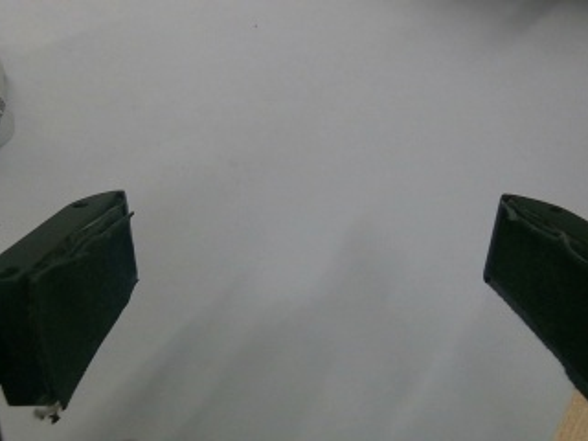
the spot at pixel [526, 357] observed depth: 13.7 cm
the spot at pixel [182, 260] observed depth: 14.3 cm
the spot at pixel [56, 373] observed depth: 6.6 cm
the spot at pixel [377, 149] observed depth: 18.6 cm
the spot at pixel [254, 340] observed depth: 12.9 cm
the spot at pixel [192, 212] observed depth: 15.5 cm
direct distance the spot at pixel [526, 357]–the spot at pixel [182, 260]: 12.4 cm
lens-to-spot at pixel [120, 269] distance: 8.9 cm
